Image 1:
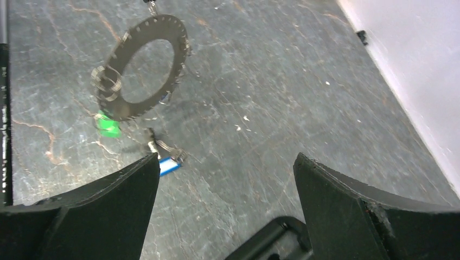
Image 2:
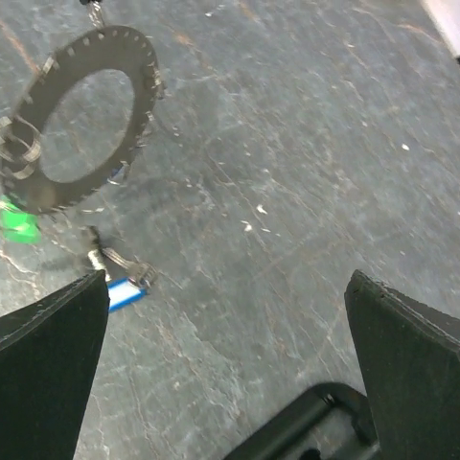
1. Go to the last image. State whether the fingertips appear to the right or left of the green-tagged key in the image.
Right.
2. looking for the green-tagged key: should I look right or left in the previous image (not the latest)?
Left.
